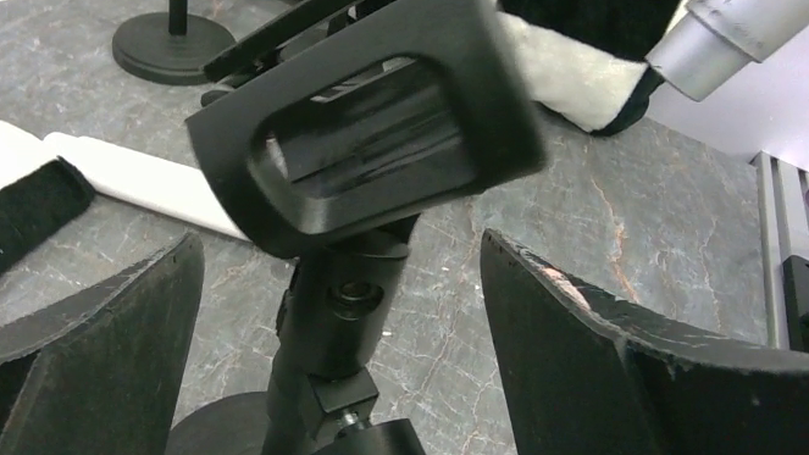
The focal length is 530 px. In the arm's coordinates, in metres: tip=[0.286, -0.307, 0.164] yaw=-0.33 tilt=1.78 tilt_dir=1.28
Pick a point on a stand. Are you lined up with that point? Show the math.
Stand: at (165, 42)
Going straight down, the gripper lands: below the picture
Error right in the picture ~ -0.140 m
Error up in the picture ~ 0.340 m
Picture right, in the arm's axes = (cos(yaw), sin(yaw)) = (cos(-0.33), sin(-0.33)) = (0.946, -0.324)
Picture up, in the arm's axes = (-sin(yaw), cos(yaw)) = (0.324, 0.946)
Move = error right * picture right + error up * picture up = -0.140 * (0.946, -0.324) + 0.340 * (0.324, 0.946) = (-0.022, 0.367) m
Goal = tip + move = (0.286, -0.307) + (-0.022, 0.367) = (0.264, 0.060) m
Distance to move = sqrt((-0.022)**2 + 0.367**2) = 0.368 m
Lined up (within 0.02 m)? 0.368 >= 0.02, so no
